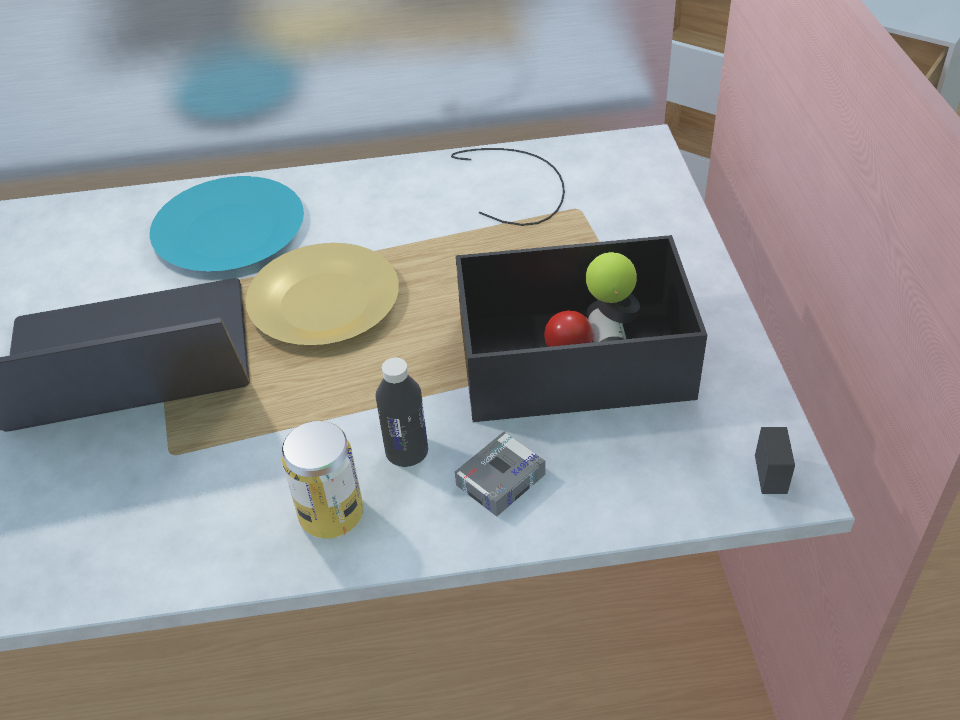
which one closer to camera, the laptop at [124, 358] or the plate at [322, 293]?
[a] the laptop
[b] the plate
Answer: [a]
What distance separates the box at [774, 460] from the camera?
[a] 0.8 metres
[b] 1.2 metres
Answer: [b]
